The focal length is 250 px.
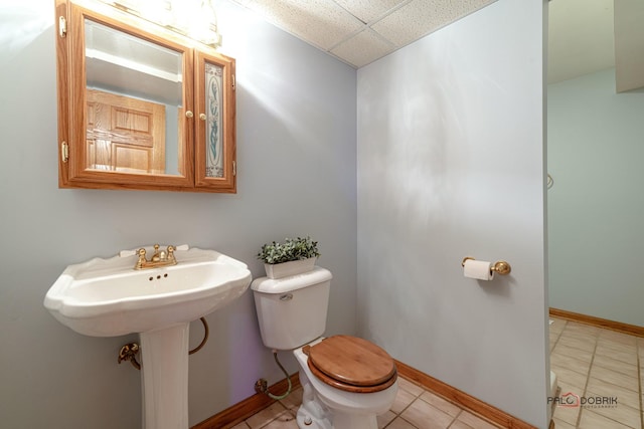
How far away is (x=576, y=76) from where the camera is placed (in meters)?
2.51

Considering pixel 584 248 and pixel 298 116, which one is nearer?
pixel 298 116

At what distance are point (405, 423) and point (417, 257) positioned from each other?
91 cm

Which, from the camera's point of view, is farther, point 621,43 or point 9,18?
point 621,43

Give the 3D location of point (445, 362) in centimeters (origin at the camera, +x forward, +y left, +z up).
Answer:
(155, -75, -90)

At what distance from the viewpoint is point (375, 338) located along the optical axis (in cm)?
192

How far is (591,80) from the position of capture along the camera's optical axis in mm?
2432

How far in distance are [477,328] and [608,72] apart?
9.12 feet

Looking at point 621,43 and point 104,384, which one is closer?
point 104,384

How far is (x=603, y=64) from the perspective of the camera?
228 centimetres

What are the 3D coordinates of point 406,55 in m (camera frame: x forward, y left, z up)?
(1.69, -0.56, 1.06)

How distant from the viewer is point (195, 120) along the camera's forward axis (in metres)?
1.17

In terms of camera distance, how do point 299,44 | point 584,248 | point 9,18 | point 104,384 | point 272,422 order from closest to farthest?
point 9,18, point 104,384, point 272,422, point 299,44, point 584,248

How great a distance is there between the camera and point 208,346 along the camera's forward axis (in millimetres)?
1283

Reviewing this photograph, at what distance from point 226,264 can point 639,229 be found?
335 centimetres

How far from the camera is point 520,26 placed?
4.08 feet

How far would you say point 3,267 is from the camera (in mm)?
856

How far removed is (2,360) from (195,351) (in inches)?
23.8

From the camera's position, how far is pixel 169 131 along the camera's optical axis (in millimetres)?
1129

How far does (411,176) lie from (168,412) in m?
1.69

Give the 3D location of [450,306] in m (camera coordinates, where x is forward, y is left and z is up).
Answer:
(1.52, -0.77, -0.55)

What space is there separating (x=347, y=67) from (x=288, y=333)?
6.14 ft

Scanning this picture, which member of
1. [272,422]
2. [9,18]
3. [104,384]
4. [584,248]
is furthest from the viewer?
[584,248]
